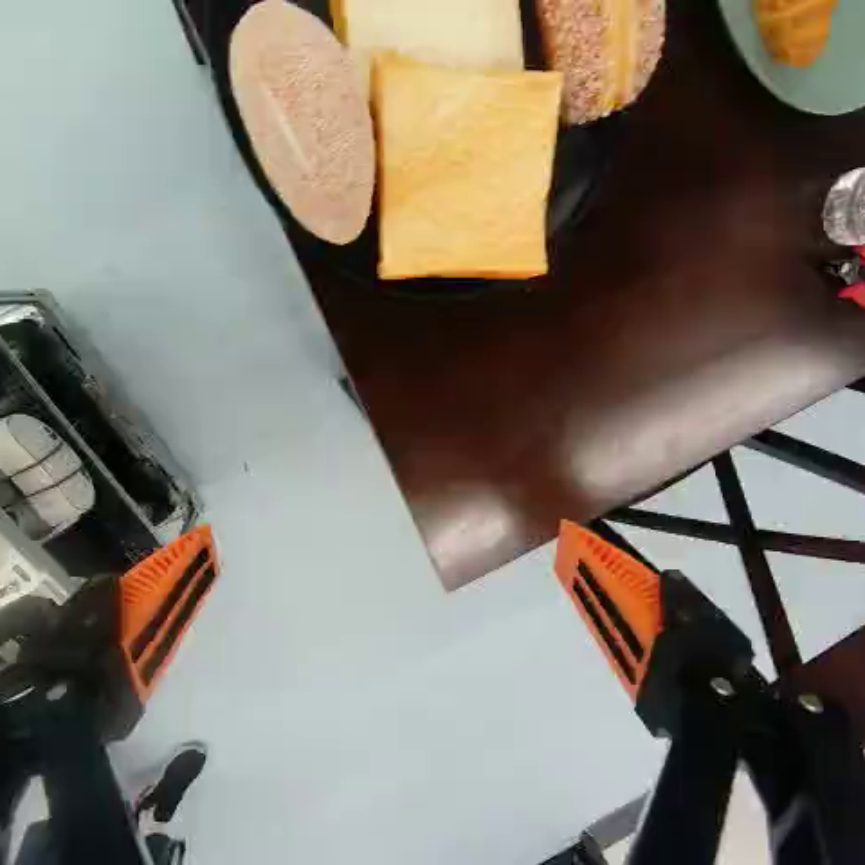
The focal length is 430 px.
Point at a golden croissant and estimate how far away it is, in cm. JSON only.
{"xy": [793, 24], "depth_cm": 27.0}
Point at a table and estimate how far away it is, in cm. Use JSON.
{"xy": [584, 381], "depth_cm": 35.0}
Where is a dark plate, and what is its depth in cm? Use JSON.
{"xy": [581, 195], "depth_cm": 28.8}
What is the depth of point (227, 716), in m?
1.248
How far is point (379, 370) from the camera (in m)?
0.309
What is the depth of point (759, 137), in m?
0.320
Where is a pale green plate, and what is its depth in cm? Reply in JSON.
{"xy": [851, 74], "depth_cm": 30.7}
